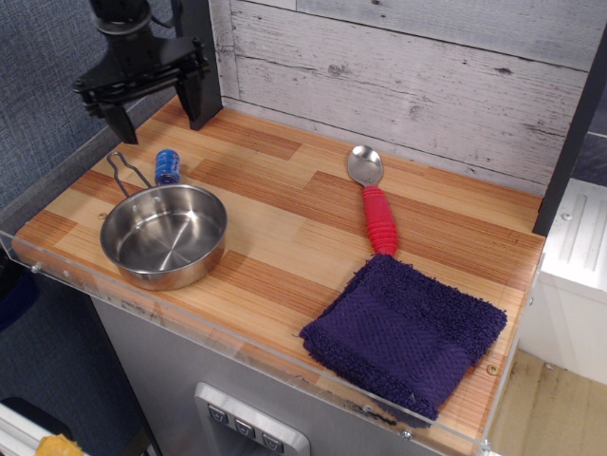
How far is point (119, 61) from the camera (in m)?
0.411
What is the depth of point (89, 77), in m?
0.427
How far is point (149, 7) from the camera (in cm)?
39.7
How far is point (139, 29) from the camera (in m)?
0.388
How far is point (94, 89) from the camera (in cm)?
42.3
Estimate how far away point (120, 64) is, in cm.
41.4
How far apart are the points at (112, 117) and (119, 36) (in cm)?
7.4
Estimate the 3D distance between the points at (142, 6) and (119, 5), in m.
0.022
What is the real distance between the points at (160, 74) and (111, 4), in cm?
8.2
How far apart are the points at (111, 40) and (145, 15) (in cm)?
2.9
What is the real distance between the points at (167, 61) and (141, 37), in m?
0.033
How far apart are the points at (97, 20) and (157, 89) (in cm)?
7.5
